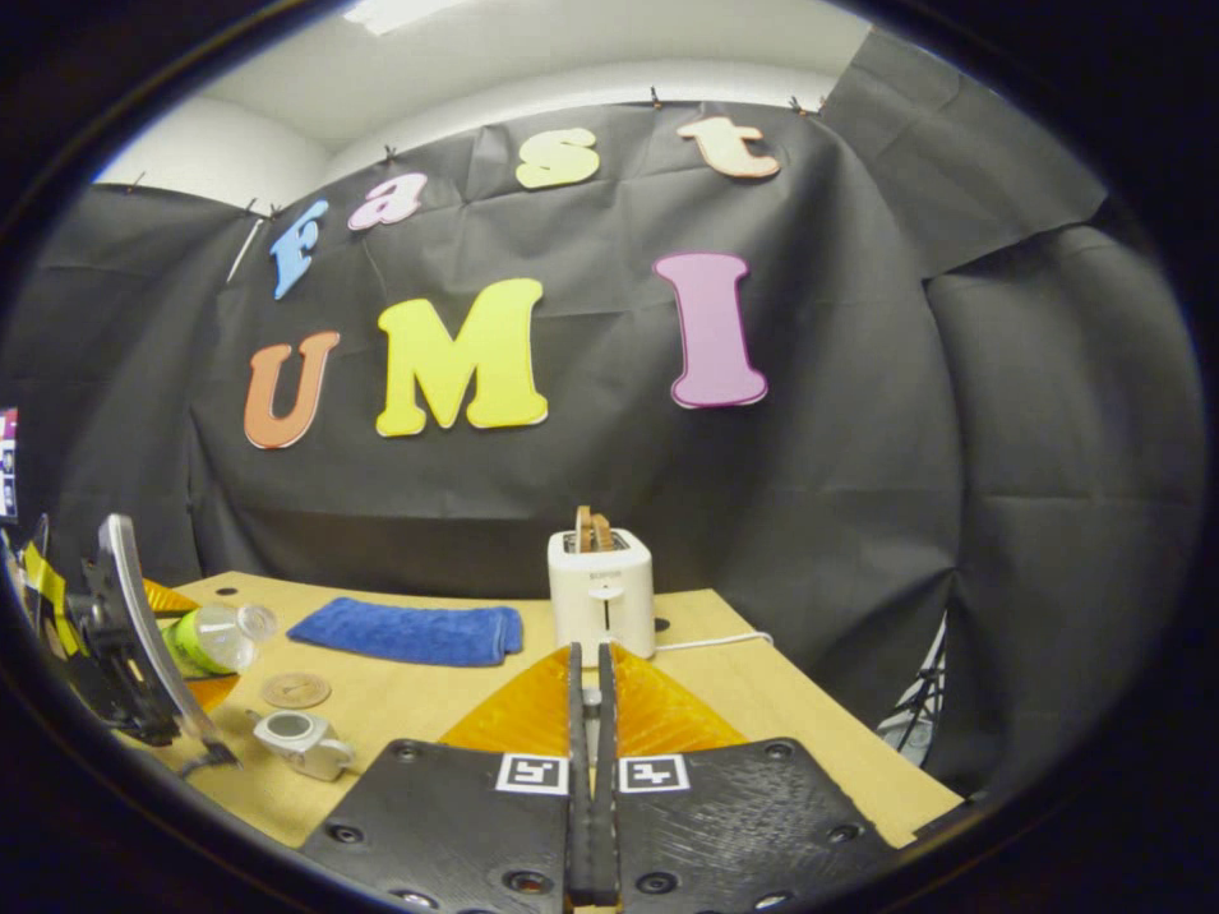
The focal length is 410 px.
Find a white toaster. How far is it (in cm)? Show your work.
Position in the image: (599, 577)
Edges: (551, 600), (653, 595)
Span in pixels = sqrt((653 - 551)**2 + (600 - 595)**2) = 102 px
Real span ~ 11.4 cm
Depth = focal length * real span / span in pixels = 410 * 11.4 / 102 = 45.8 cm
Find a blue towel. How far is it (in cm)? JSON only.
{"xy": [469, 637], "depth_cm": 48.9}
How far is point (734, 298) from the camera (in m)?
0.57
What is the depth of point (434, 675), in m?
0.41
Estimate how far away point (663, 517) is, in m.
0.64
